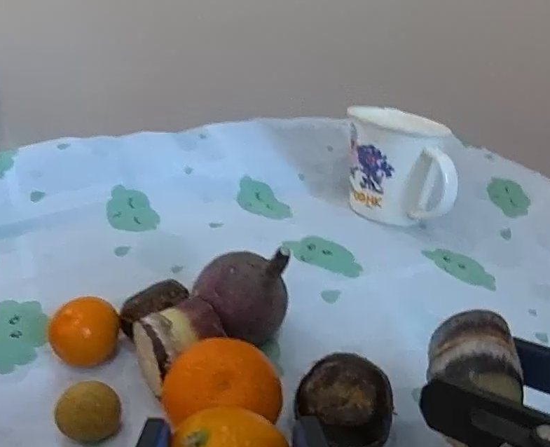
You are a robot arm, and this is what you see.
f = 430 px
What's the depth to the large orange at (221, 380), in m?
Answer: 0.149
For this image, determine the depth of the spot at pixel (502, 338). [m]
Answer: 0.139
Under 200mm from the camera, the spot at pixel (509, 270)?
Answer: no
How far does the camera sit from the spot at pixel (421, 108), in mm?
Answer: 1263
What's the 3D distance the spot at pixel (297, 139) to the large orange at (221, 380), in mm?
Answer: 353
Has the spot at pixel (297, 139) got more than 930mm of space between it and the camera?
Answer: no
